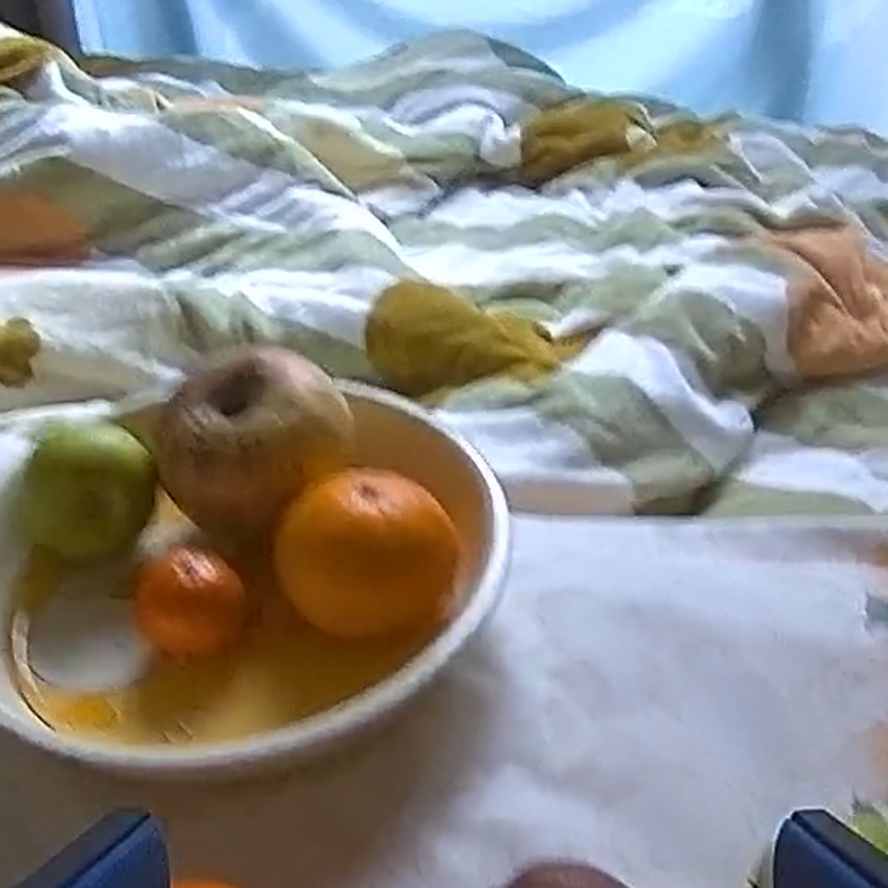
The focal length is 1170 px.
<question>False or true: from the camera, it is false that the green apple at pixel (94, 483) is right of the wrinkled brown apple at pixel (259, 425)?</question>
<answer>true</answer>
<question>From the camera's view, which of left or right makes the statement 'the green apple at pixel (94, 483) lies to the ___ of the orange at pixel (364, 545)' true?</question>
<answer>left</answer>
